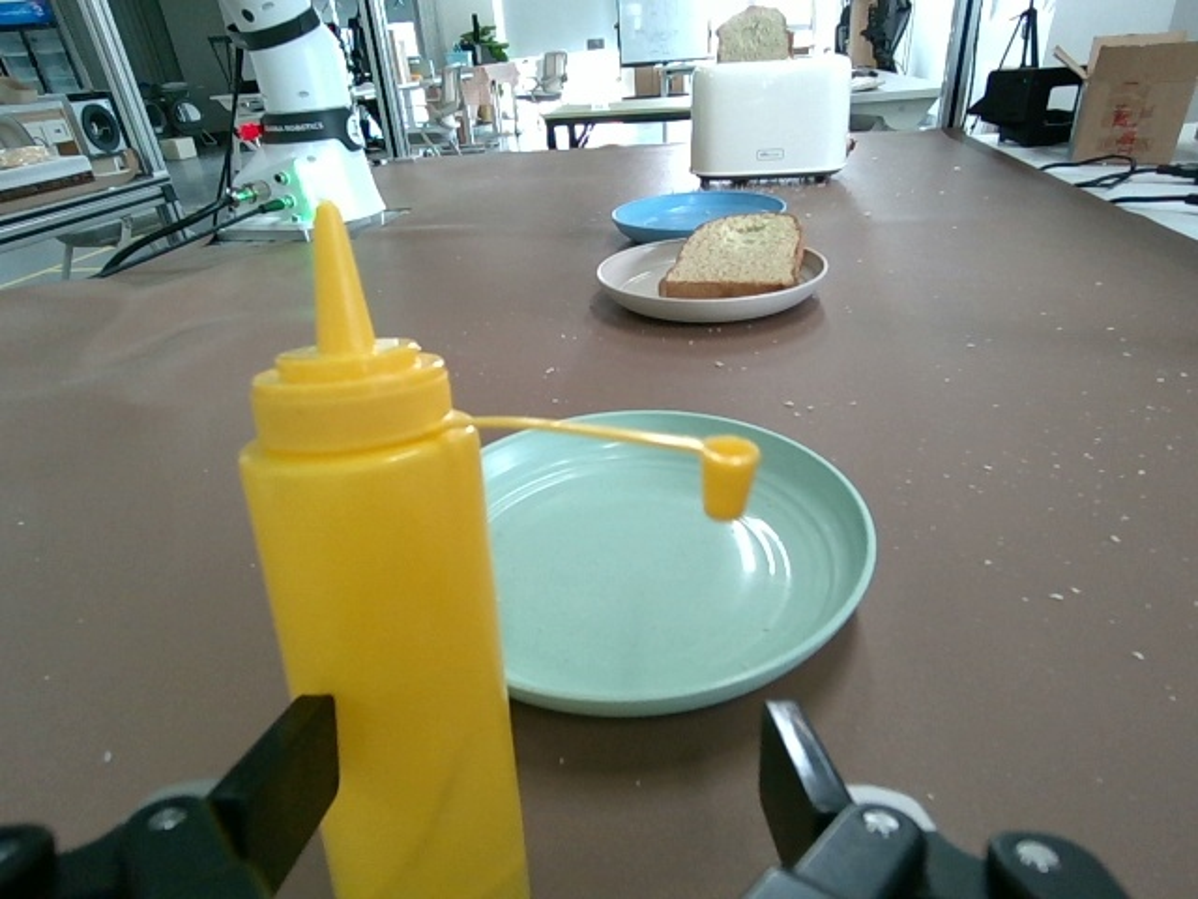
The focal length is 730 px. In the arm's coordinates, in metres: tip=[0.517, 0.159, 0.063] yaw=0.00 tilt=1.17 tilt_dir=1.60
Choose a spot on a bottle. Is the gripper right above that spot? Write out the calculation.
Bottle: at (384, 620)
Spot straight below the gripper: (585, 889)
Error right in the image: about -0.022 m
Error up in the image: about -0.020 m, after correcting for the viewing angle (in raw pixels, the point is above the landing spot)
Image right, in the arm's axes = (cos(yaw), sin(yaw)) = (cos(0.00), sin(0.00)) = (1.000, 0.000)
Image up, in the arm's axes = (-sin(yaw), cos(yaw)) = (0.000, 1.000)
Move = error right * image right + error up * image up = -0.022 * (1.000, 0.000) + (-0.020) * (0.000, 1.000) = (-0.022, -0.020) m
Target = tip + move = (0.517, 0.159) + (-0.022, -0.020) = (0.495, 0.139) m
Distance to move = sqrt((-0.022)^2 + (-0.020)^2) = 0.030 m
Lined up (within 0.02 m)? 0.030 >= 0.02, so no
